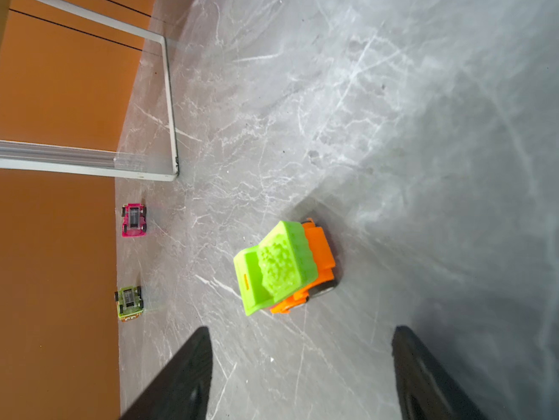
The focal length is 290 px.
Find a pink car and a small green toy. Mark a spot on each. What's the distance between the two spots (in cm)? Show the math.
Pink car: pixel (134, 211), depth ≈ 41.7 cm
Small green toy: pixel (128, 296), depth ≈ 41.0 cm
Offset in the image plane ≈ 11.3 cm
Depth offset = 41.7 - 41.0 = 0.7 cm
Distance = √(offset in the image plane² + depth offset²) = √(11.3² + 0.7²) = 11.3 cm
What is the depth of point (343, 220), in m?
0.128
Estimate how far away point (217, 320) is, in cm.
22.0
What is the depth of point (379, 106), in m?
0.116
